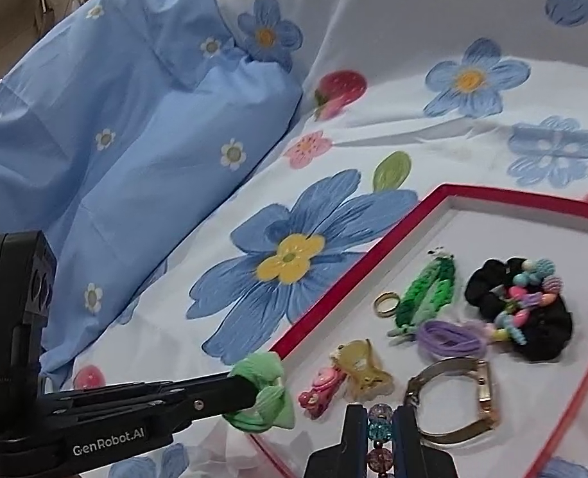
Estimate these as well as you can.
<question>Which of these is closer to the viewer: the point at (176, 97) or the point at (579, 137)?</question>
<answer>Closer: the point at (579, 137)</answer>
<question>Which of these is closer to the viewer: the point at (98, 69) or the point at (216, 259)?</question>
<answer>Closer: the point at (216, 259)</answer>
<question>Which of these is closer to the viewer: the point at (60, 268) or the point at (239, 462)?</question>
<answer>Closer: the point at (239, 462)</answer>
